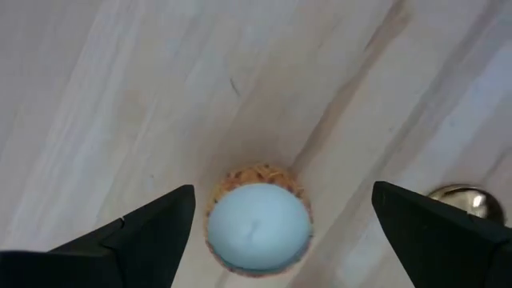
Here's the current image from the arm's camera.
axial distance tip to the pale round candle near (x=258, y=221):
0.021 meters
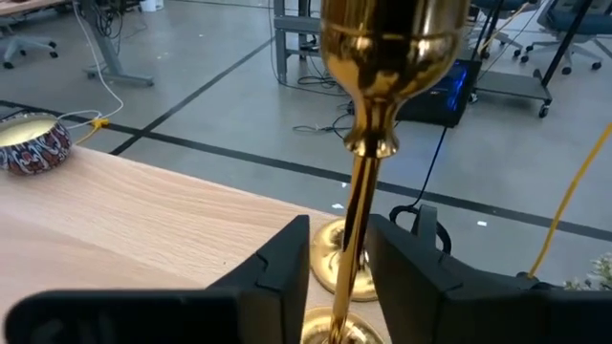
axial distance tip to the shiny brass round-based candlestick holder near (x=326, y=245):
0.090 meters
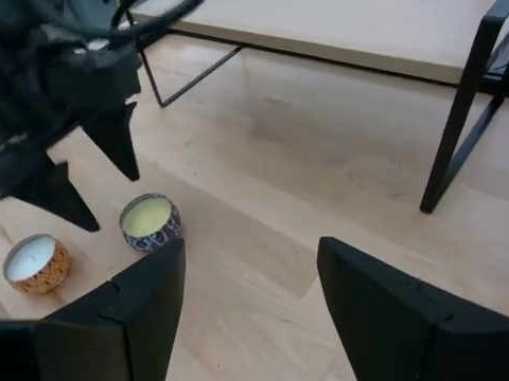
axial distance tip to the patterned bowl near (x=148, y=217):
0.231 meters
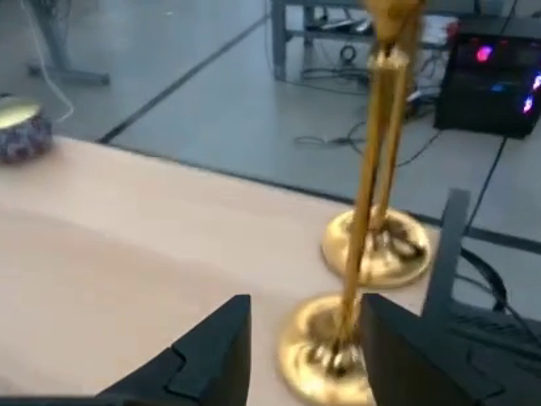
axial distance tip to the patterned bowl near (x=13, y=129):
0.245 meters
